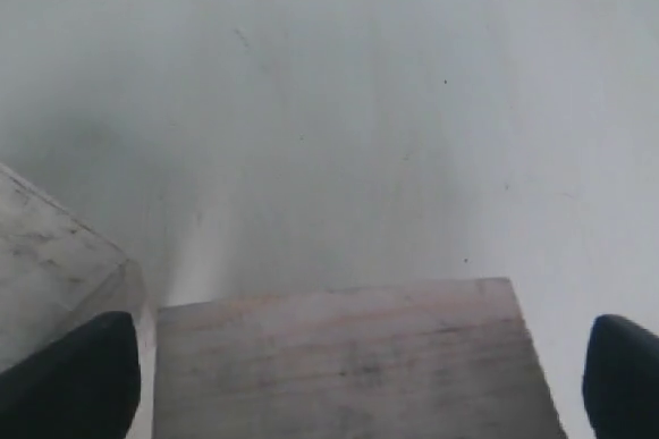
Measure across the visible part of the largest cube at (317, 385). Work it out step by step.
Real span ≈ 7.7 cm
Edges: (158, 385), (546, 385)
Span in the image = 546 - 158 = 388 px
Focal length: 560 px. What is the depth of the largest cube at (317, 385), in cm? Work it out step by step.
Depth = focal length × real span / span in the image = 560 × 7.7 / 388 = 11.1 cm
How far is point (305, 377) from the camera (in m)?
0.111
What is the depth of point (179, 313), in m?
0.114
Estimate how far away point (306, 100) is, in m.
0.266
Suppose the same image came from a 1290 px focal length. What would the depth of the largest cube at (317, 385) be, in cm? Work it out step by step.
Depth = focal length × real span / span in the image = 1290 × 7.7 / 388 = 25.6 cm
